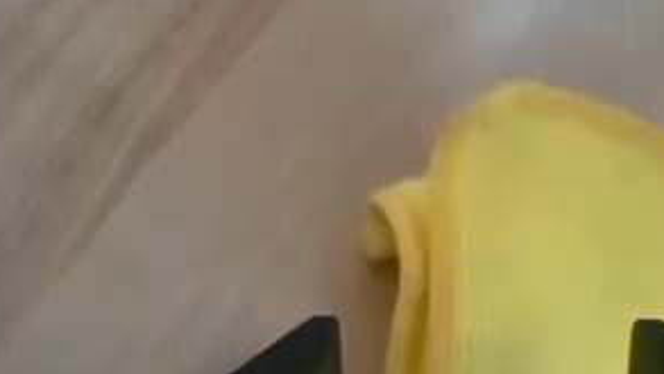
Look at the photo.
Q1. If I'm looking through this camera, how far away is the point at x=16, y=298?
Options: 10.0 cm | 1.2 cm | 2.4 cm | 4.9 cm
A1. 10.0 cm

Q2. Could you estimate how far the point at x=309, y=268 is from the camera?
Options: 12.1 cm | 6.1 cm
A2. 12.1 cm

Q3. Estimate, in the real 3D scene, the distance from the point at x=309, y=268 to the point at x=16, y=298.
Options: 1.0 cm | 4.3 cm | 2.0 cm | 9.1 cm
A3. 4.3 cm

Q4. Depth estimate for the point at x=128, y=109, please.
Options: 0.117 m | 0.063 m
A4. 0.117 m

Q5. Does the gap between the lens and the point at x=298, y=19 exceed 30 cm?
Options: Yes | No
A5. No

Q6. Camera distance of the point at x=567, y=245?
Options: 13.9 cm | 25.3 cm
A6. 13.9 cm

